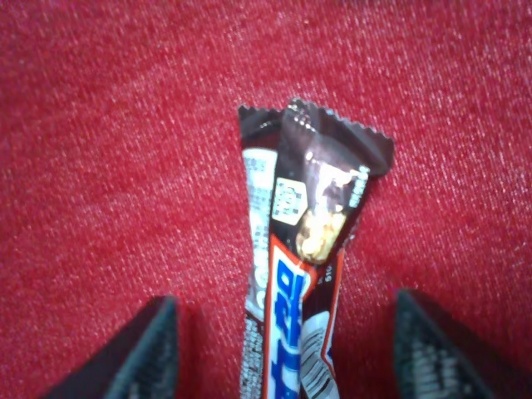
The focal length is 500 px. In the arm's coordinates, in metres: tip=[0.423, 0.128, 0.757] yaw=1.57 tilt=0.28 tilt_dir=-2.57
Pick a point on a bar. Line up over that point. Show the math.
Bar: at (304, 275)
Spot straight below the gripper: (278, 325)
Error right in the picture ≈ 0.006 m
Error up in the picture ≈ 0.014 m
Picture right, in the arm's axes = (cos(yaw), sin(yaw)) = (cos(1.57), sin(1.57)) = (0.001, 1.000)
Picture up, in the arm's axes = (-sin(yaw), cos(yaw)) = (-1.000, 0.001)
Move = error right · picture right + error up · picture up = 0.006 · (0.001, 1.000) + 0.014 · (-1.000, 0.001) = (-0.014, 0.006) m
Goal = tip + move = (0.423, 0.128) + (-0.014, 0.006) = (0.409, 0.134) m
Length of the move = √((-0.014)² + 0.006²) = 0.015 m
Lined up before moving (within 0.02 m)? 0.015 < 0.02, so yes
